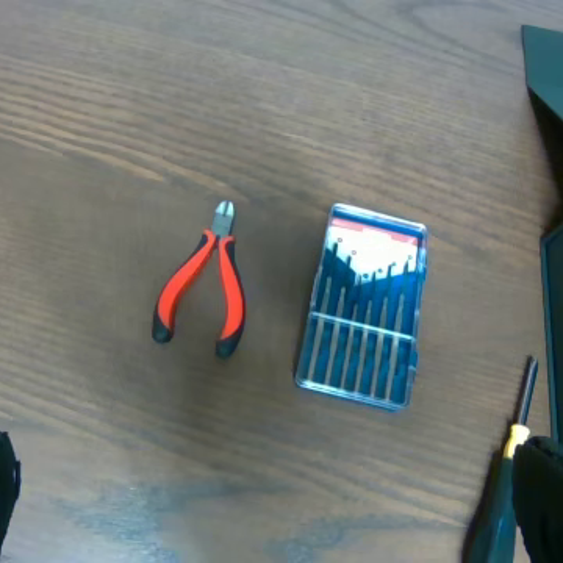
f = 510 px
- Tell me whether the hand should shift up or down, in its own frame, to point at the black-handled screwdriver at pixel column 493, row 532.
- Down.
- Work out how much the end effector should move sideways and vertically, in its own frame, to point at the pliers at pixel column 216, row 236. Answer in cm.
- 3.3 cm left, then 5.2 cm down.
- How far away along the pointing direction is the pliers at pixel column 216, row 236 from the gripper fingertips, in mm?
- About 252 mm.
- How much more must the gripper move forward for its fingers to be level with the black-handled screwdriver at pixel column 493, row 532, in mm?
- About 125 mm.
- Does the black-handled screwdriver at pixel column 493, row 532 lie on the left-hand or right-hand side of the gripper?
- Right.
